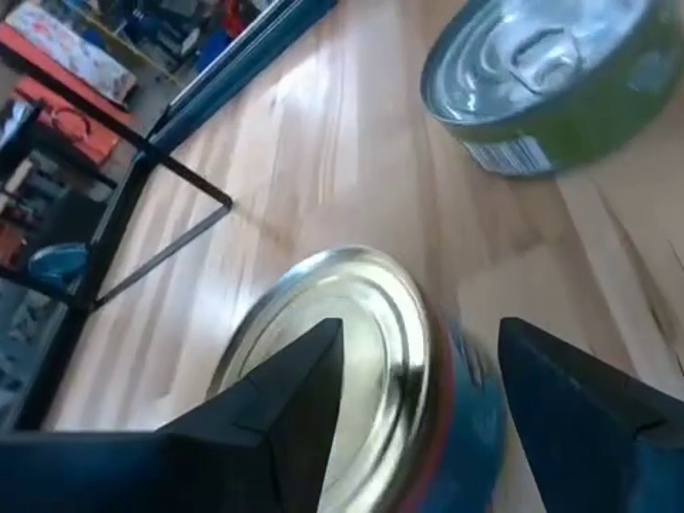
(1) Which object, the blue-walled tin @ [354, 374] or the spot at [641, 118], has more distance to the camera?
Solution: spot at [641, 118]
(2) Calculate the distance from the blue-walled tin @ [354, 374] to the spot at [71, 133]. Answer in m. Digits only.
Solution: 4.429
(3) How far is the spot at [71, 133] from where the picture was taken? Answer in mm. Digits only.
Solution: 3859
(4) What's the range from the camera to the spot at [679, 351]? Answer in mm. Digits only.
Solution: 99
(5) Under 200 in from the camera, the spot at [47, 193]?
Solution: Yes.
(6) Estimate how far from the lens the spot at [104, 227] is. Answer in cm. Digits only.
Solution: 49.8
